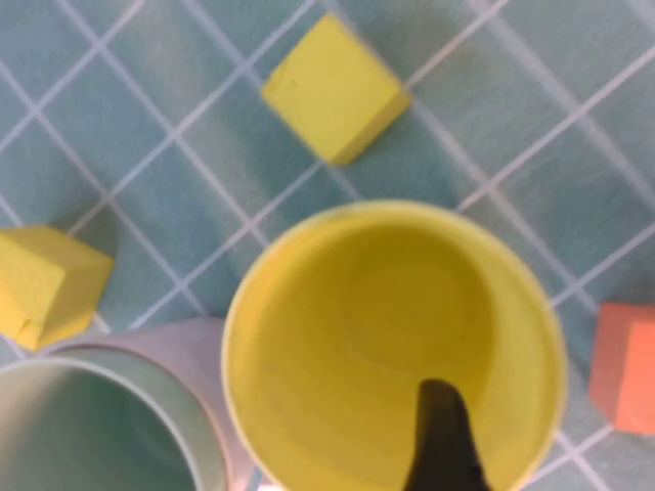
At what distance from the camera does pixel x=272, y=336 appear? Tell me briefly. -> About 18.8 centimetres from the camera.
How far back from the lens is the yellow cup at x=394, y=343? Tell me briefly. -> That's 23.2 centimetres.
Give me the range from the camera to pixel x=519, y=329. Tell me briefly. -> Depth: 18.2 centimetres.
What is the depth value of pixel x=566, y=109? Tell me briefly. -> Roughly 22.0 centimetres.
the depth at pixel x=594, y=279? Tell me briefly. -> Its depth is about 22.3 centimetres.
How far away does pixel x=444, y=89 sit from the point where this was shot? Tell me briefly. -> Close to 22.8 centimetres.
